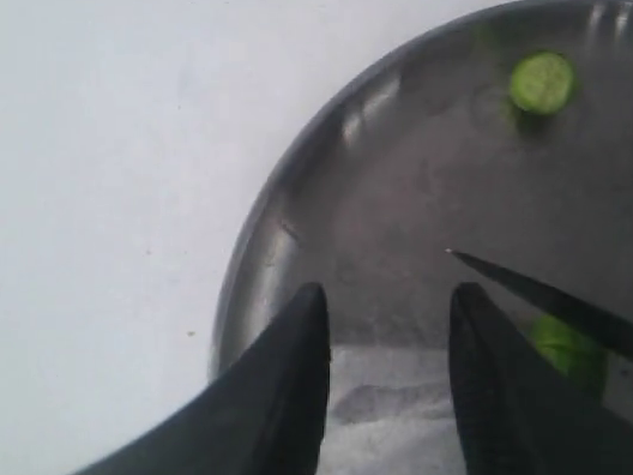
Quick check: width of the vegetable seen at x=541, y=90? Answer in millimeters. 21
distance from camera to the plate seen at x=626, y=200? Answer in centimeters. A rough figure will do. 21
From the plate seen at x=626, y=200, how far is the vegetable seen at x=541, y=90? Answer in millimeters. 50
